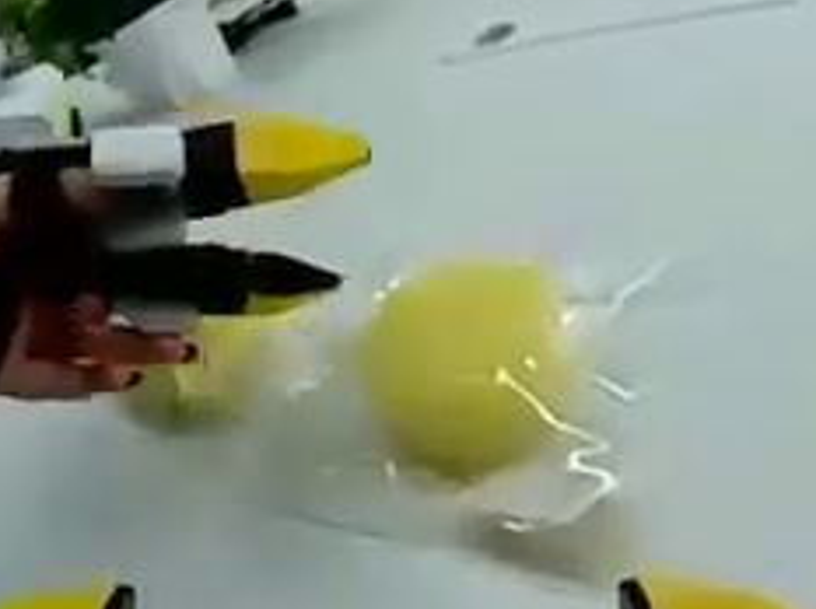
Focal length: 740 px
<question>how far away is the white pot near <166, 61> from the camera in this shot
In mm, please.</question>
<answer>837 mm</answer>
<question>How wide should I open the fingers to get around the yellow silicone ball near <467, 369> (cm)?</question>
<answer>7.2 cm</answer>
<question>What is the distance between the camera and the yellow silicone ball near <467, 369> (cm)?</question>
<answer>24.3 cm</answer>
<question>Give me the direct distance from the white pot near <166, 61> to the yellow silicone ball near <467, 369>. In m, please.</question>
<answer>0.715 m</answer>
